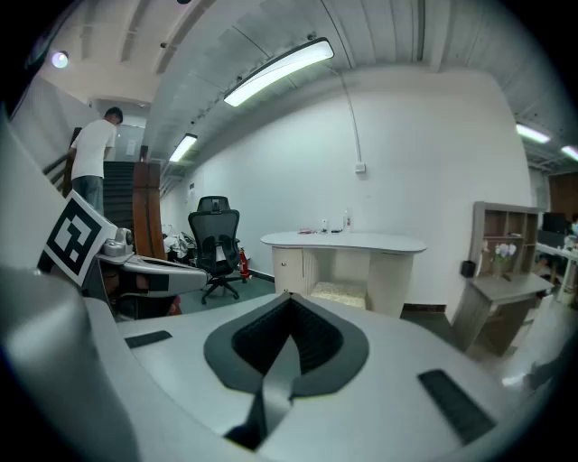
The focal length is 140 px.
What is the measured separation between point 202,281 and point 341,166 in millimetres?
1331

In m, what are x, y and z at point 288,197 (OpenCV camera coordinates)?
(-0.019, -0.354, 1.490)

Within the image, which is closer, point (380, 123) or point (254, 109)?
point (380, 123)

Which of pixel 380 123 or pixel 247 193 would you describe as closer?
pixel 380 123

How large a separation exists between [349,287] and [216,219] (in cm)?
132.6

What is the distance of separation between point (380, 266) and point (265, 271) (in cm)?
143.7

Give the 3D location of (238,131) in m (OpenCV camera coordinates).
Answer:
(-0.832, -1.583, 1.855)

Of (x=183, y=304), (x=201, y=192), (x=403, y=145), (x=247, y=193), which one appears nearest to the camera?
(x=403, y=145)

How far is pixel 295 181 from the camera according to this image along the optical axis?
1422mm

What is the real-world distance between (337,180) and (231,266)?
1.384 m

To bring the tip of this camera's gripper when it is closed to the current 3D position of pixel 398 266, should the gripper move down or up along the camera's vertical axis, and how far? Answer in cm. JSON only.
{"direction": "down", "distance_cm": 16.0}

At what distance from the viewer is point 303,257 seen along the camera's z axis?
94.2cm

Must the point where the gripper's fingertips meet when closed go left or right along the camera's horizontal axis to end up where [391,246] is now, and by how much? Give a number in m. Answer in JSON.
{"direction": "right", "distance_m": 0.563}

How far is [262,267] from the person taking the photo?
71.91 inches

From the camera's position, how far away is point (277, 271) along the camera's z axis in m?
1.008

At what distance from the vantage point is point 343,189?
3.843ft

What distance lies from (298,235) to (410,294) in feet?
3.854

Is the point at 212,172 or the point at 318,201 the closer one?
the point at 318,201

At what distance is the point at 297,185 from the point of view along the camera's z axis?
141.6 centimetres

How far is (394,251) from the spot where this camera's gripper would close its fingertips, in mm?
727

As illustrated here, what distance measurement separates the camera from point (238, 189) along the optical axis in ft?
6.329

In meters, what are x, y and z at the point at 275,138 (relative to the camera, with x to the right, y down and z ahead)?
(-0.189, -1.123, 1.505)

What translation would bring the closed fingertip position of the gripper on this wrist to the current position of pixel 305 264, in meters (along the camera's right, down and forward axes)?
(0.117, 0.205, 0.846)

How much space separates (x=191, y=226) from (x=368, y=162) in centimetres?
171.7

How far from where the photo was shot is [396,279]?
0.646 metres

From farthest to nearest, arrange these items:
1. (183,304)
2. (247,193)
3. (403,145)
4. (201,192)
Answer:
(201,192) > (247,193) > (183,304) > (403,145)

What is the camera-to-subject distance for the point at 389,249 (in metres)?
0.605
